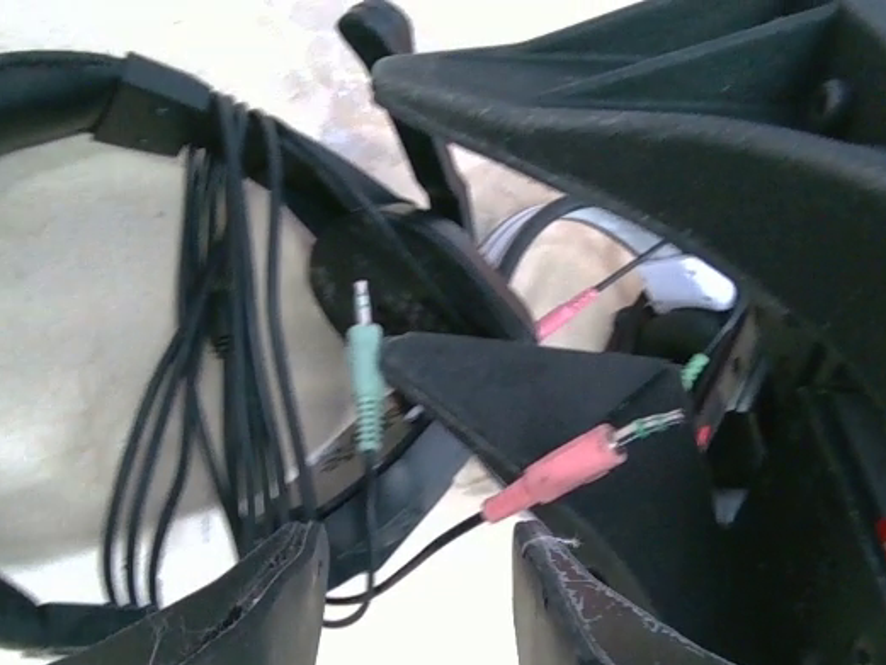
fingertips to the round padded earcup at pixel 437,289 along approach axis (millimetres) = 94
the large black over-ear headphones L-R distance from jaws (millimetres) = 101 to the left
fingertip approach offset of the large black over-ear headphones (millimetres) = 90
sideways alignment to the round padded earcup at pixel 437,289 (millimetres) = 2 to the right
